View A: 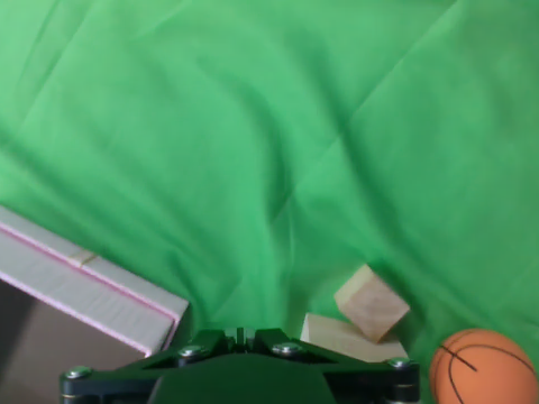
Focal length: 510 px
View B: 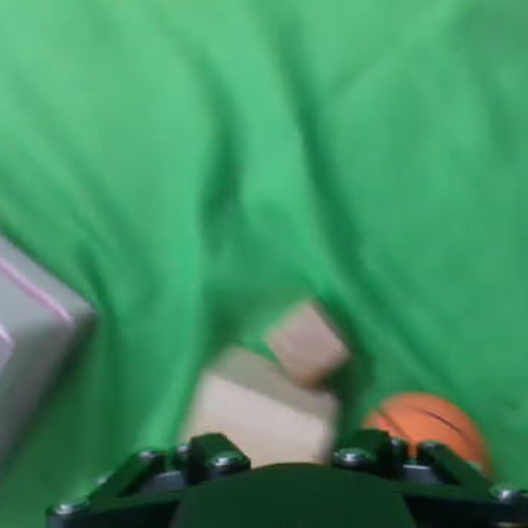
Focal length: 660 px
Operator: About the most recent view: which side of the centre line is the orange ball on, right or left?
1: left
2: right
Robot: 2: right
